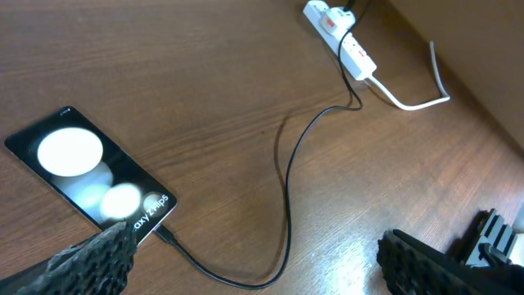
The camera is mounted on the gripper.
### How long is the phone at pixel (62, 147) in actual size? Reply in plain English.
About 16.5 centimeters.

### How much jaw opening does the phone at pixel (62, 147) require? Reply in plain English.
I'd estimate 7.0 centimeters.

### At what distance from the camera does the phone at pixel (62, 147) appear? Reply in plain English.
27.2 centimeters from the camera.

